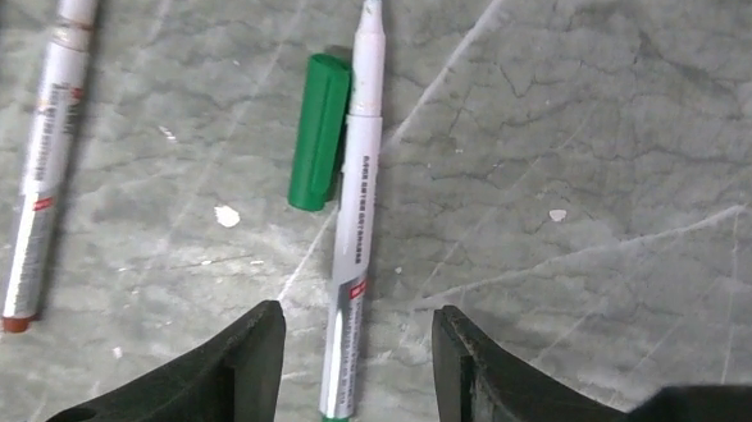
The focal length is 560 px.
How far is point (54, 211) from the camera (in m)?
0.180
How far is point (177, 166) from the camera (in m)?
0.170
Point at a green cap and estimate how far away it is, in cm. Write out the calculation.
Position in the image: (326, 97)
Opposite edges: (308, 210), (332, 55)
Apparent size = sqrt((332 - 308)^2 + (210 - 55)^2) = 157 px
Real size ≈ 4.2 cm
Depth = focal length * real size / apparent size = 560 * 4.2 / 157 = 15.0 cm
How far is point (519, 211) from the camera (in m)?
0.156
